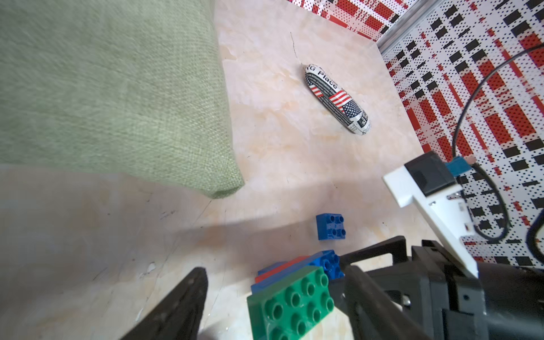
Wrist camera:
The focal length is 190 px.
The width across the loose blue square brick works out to 4 centimeters.
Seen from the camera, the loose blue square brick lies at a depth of 25 centimeters.
